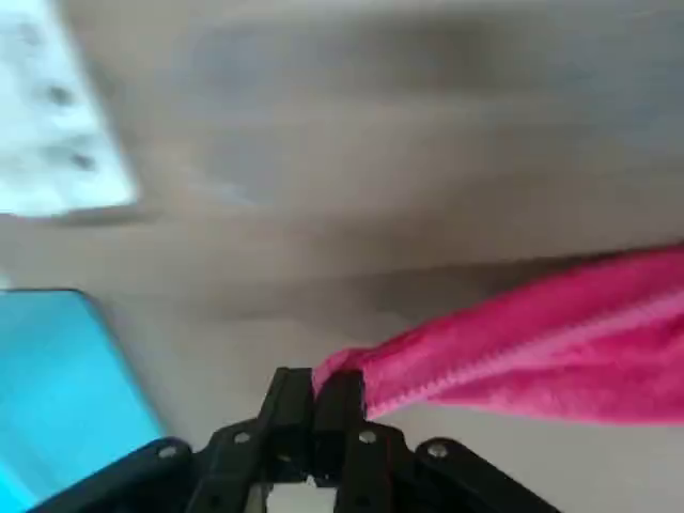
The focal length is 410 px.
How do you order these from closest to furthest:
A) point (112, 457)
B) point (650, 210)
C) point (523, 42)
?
point (523, 42), point (650, 210), point (112, 457)

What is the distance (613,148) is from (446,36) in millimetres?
86

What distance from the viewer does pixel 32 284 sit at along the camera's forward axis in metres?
0.289

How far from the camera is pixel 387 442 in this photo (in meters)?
0.098

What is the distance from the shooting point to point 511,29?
16.0cm

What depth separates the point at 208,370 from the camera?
0.301m

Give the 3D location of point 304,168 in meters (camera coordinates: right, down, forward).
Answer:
(-0.021, -0.046, 0.206)

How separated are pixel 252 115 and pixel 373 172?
2.51 inches

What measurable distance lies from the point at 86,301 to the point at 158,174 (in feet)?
0.414

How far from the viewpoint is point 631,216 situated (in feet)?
0.617

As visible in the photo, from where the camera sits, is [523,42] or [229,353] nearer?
[523,42]

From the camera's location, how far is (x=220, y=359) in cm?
29.2

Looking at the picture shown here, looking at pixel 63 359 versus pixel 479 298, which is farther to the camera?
pixel 63 359

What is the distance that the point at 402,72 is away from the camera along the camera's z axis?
17.5 cm

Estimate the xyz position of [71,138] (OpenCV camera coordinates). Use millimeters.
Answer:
(-146, -65, 218)

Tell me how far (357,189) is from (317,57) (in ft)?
0.205

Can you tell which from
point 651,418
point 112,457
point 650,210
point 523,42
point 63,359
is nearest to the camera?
point 523,42

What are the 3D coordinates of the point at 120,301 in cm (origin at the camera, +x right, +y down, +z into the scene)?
(-15.4, 2.8, 28.2)

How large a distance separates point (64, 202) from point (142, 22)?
119 mm

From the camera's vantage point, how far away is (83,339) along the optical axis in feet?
0.923

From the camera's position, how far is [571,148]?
178mm

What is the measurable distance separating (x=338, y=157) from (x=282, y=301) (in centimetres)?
9.9
